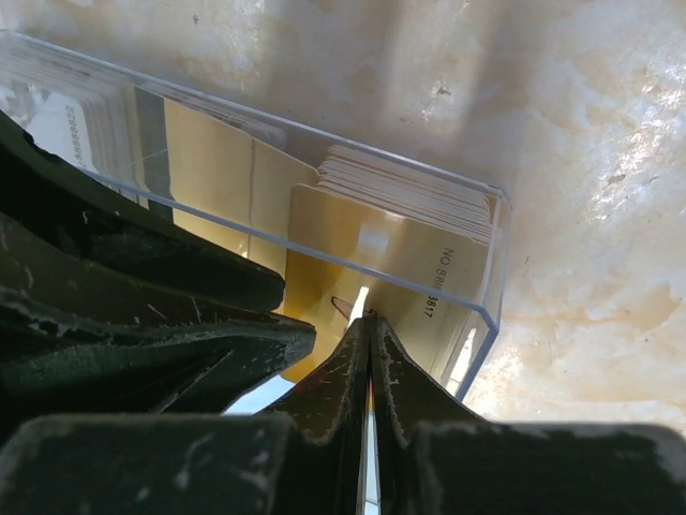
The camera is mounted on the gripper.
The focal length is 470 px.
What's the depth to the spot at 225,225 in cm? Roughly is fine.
16
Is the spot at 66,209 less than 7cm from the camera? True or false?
false
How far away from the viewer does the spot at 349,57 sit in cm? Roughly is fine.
14
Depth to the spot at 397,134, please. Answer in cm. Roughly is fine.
15
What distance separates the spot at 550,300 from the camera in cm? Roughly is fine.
16
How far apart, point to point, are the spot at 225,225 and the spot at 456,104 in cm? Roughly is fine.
9
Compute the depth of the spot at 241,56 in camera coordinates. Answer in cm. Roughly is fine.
15
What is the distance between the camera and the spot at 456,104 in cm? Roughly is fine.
14
